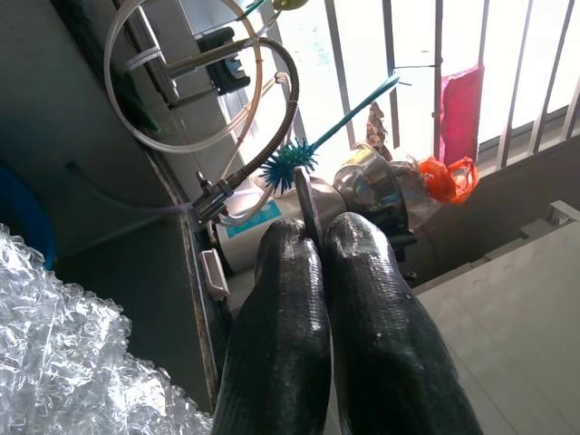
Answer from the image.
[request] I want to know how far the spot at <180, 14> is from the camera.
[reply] ~0.502 m
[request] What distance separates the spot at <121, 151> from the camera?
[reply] ~0.530 m
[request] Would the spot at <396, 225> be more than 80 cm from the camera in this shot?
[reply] no
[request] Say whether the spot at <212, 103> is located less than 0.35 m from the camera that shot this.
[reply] no
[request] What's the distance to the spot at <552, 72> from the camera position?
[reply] ~0.845 m
